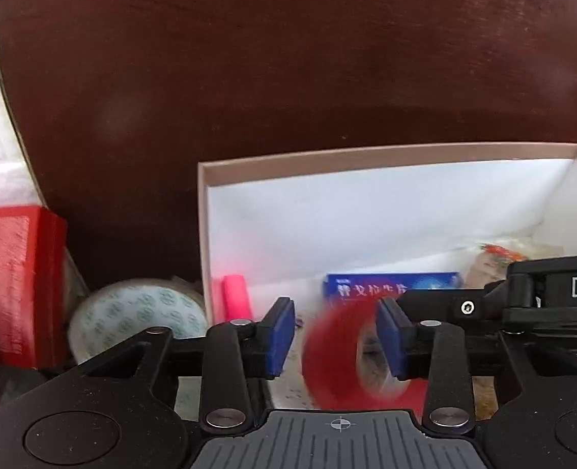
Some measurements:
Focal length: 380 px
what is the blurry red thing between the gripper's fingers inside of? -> the blurry red thing is inside the open white-walled container.
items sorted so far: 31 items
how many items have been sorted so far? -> 31 items
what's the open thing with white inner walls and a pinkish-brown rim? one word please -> box
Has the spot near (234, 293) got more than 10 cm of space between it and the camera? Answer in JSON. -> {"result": true}
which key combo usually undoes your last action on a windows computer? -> ctrl + z
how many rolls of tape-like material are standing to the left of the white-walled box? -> there's one roll there.
